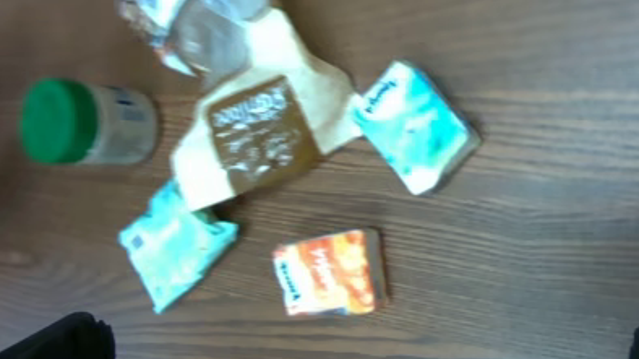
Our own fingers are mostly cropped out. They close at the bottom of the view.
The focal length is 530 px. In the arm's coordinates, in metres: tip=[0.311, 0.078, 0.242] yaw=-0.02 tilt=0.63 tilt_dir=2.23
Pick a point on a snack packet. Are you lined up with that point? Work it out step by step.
Snack packet: at (424, 138)
Where the gripper would land, going straight down: (551, 226)
Offset right in the image ≈ -0.072 m
Offset up in the image ≈ 0.053 m
Image right, in the arm's axes = (cos(yaw), sin(yaw)) = (cos(-0.02), sin(-0.02)) = (1.000, -0.020)
Image up, in the arm's axes = (-sin(yaw), cos(yaw)) = (0.020, 1.000)
Move = offset right × image right + offset up × image up = -0.072 × (1.000, -0.020) + 0.053 × (0.020, 1.000) = (-0.071, 0.054) m
Goal = tip + move = (0.311, 0.078) + (-0.071, 0.054) = (0.240, 0.132) m
Length of the move = √((-0.071)² + 0.054²) = 0.089 m
Lined up (within 0.02 m)? 0.089 ≥ 0.02, so no
